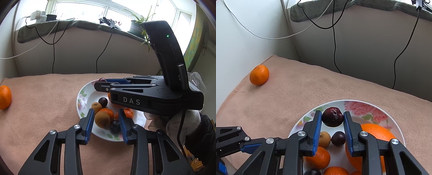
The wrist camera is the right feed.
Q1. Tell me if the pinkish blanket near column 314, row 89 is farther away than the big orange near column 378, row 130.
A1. yes

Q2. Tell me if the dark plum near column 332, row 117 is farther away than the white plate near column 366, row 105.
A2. no

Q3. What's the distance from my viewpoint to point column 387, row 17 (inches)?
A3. 7.7 in

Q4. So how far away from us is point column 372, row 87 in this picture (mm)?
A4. 219 mm

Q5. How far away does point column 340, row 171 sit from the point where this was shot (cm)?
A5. 9.7 cm

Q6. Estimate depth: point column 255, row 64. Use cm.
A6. 38.1 cm

